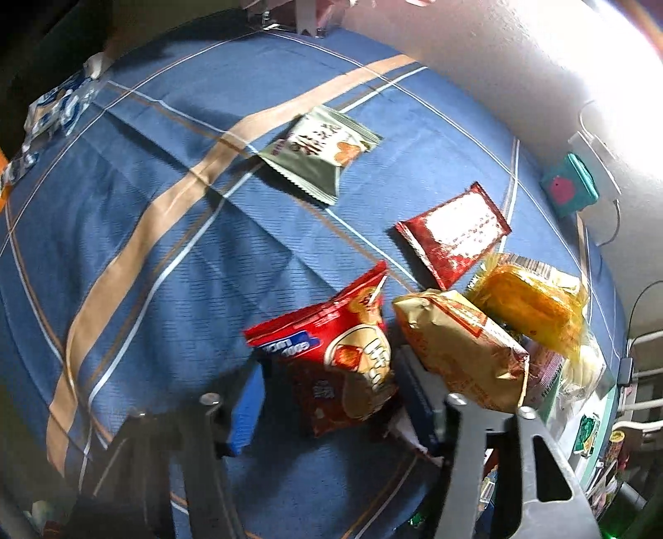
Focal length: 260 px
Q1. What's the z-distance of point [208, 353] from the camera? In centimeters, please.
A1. 14.0 centimeters

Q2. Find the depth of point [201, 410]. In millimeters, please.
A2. 69 millimeters

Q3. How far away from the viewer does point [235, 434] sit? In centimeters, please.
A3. 6.5 centimeters

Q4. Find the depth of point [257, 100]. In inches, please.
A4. 7.9 inches

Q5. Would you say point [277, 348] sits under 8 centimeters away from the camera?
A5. No

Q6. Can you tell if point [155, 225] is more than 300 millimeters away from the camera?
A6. No

